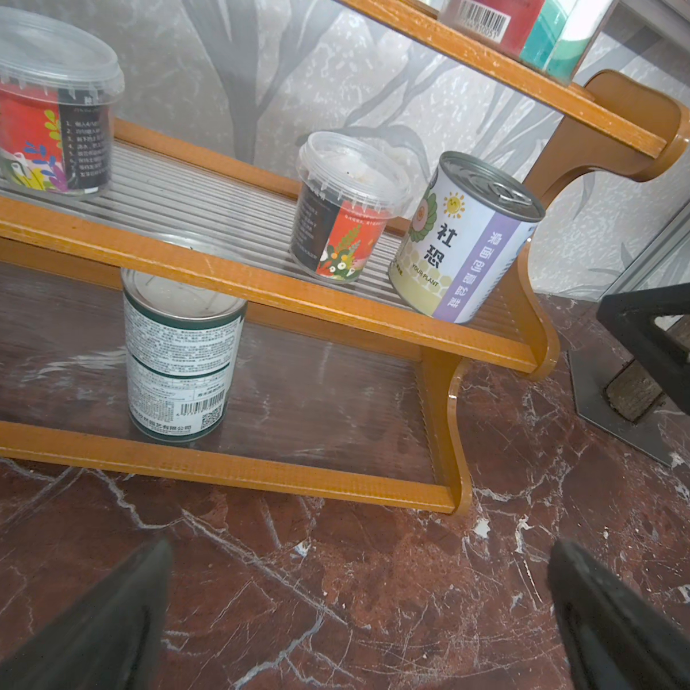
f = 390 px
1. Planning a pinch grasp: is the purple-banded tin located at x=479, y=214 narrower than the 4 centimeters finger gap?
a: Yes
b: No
b
